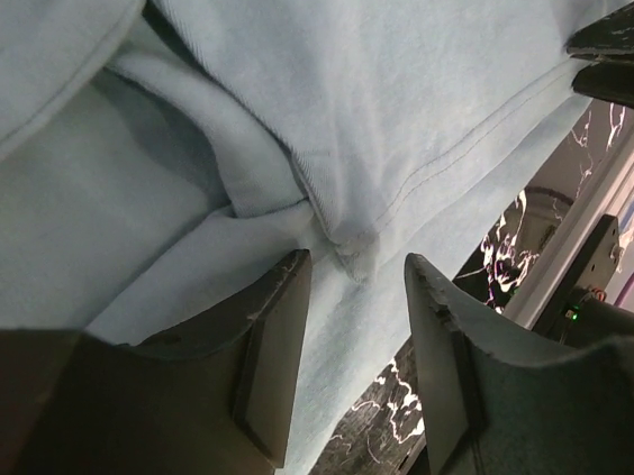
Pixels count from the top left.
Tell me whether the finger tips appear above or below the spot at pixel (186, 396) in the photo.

above

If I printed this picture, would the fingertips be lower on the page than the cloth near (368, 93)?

yes

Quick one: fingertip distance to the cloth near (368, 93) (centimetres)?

5.7 centimetres

